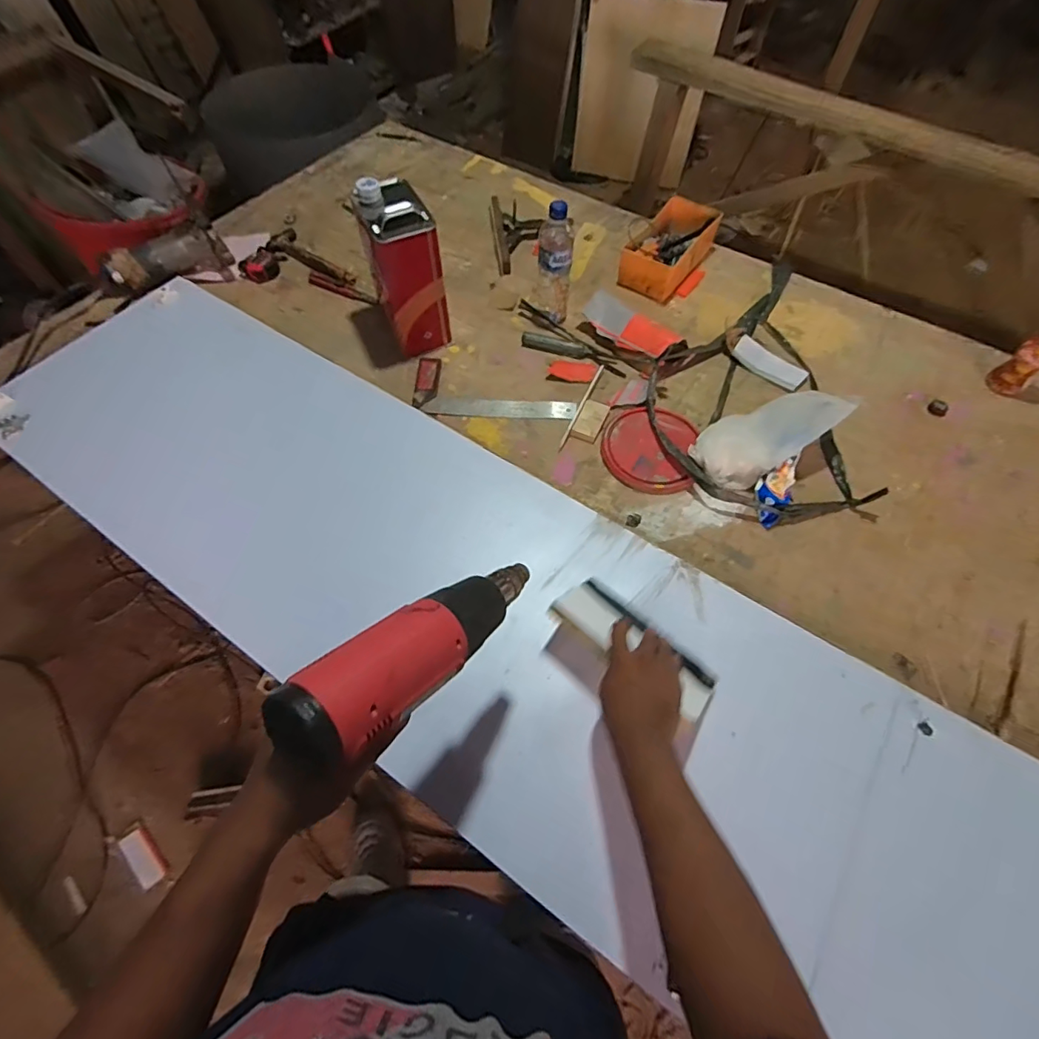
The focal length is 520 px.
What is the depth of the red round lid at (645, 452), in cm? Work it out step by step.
Opposite edges: (600, 439), (695, 438)
Physical size ≈ 16.5 cm
Size in pixels = √((695 - 600)² + (439 - 438)²) = 95 px
Depth = focal length × physical size / size in pixels = 520 × 16.5 / 95 = 90.3 cm
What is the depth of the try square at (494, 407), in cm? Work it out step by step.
Opposite edges: (417, 370), (572, 420)
Physical size ≈ 30.7 cm
Size in pixels = √((572 - 417)² + (420 - 370)²) = 163 px
Depth = focal length × physical size / size in pixels = 520 × 30.7 / 163 = 97.9 cm
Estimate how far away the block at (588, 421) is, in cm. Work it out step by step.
Opposite edges: (598, 402), (580, 439)
Physical size ≈ 7.4 cm
Size in pixels = √((598 - 580)² + (439 - 402)²) = 41 px
Depth = focal length × physical size / size in pixels = 520 × 7.4 / 41 = 93.9 cm
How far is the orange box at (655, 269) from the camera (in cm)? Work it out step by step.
Opposite edges: (704, 205), (631, 291)
Physical size ≈ 24.4 cm
Size in pixels = √((704 - 631)² + (291 - 205)²) = 113 px
Depth = focal length × physical size / size in pixels = 520 × 24.4 / 113 = 112.3 cm
